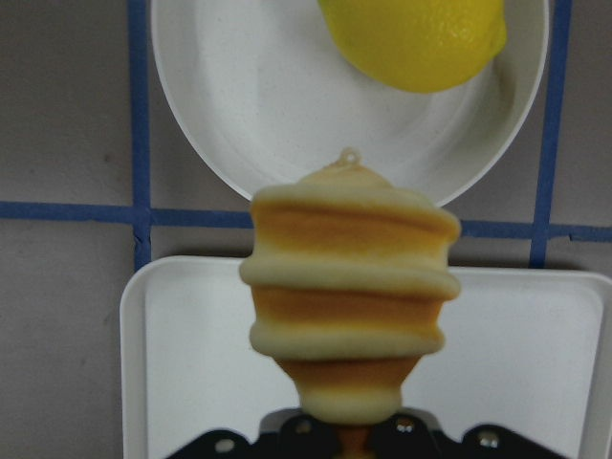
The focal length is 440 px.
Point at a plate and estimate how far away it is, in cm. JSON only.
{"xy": [266, 100], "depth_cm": 25.0}
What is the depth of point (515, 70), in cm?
24.0
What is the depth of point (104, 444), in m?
0.285
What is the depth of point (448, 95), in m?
0.253
